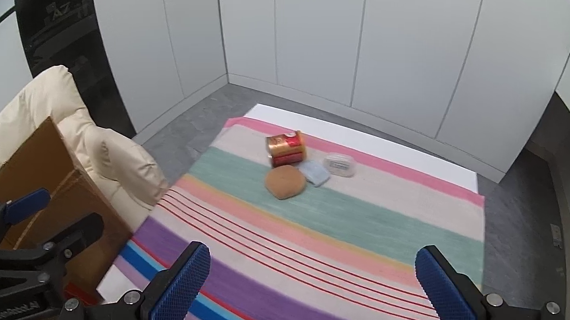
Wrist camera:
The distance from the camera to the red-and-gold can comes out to 41.2 centimetres.
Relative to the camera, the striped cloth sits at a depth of 29.6 centimetres.
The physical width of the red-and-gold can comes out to 6.4 centimetres.
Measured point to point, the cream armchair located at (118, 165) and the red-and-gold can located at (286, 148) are 34.6 centimetres apart.
